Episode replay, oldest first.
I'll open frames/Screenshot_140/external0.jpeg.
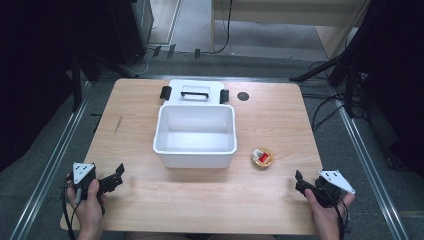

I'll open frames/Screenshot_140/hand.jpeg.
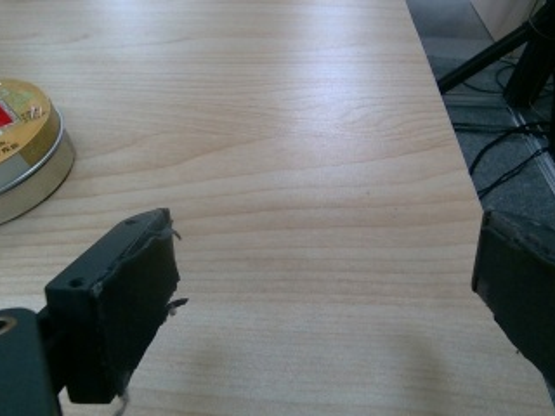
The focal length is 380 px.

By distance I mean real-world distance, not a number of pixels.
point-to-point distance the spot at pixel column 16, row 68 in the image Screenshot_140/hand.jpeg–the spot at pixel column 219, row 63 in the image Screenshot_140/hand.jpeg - 11.6 centimeters
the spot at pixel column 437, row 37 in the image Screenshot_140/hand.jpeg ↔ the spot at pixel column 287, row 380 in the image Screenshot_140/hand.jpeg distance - 153.5 centimeters
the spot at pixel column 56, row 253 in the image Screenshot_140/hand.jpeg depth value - 13.7 centimeters
